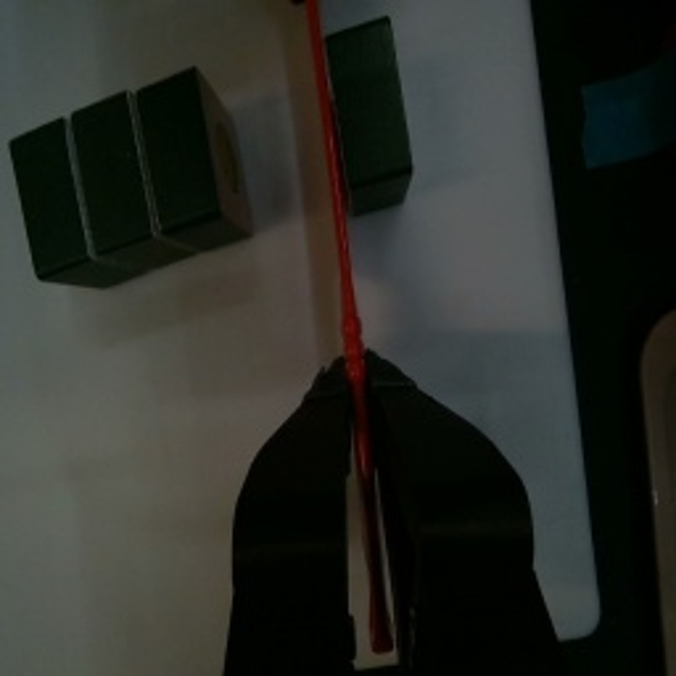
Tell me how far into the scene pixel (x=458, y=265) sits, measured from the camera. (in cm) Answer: 16.3
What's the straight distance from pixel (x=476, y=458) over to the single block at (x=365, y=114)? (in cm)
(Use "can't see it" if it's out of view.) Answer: 8.4
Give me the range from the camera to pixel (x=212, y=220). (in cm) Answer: 13.2
